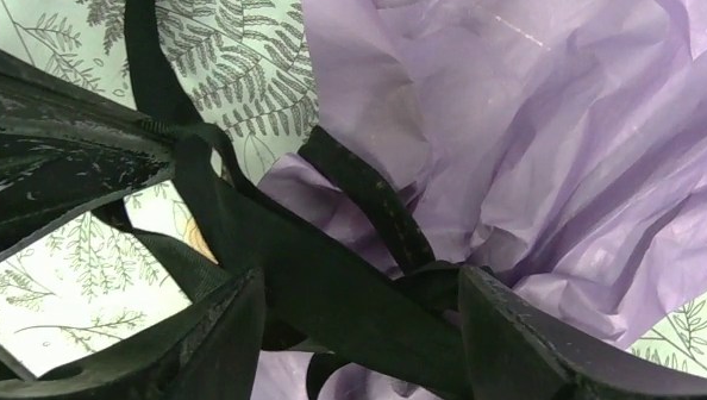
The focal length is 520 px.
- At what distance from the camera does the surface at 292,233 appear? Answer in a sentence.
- The estimated depth of the surface at 292,233 from the camera is 152 millimetres.
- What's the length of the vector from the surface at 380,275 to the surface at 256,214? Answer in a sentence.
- Going straight from the surface at 380,275 to the surface at 256,214 covers 41 millimetres.
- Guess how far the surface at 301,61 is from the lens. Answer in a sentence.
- In this image, the depth of the surface at 301,61 is roughly 227 millimetres.
